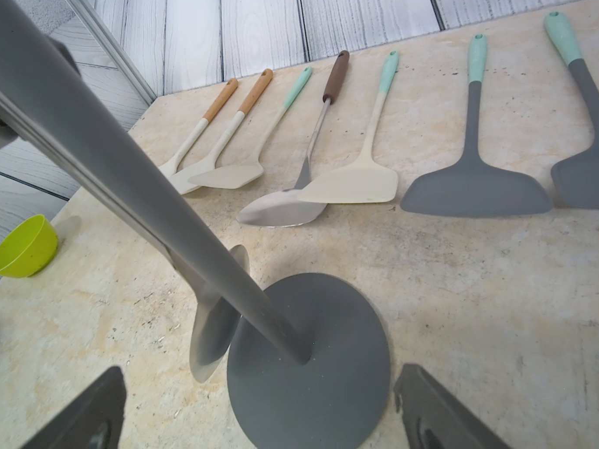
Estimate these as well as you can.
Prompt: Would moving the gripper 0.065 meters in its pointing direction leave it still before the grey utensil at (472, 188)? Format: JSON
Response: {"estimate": true}

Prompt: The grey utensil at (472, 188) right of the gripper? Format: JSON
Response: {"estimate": true}

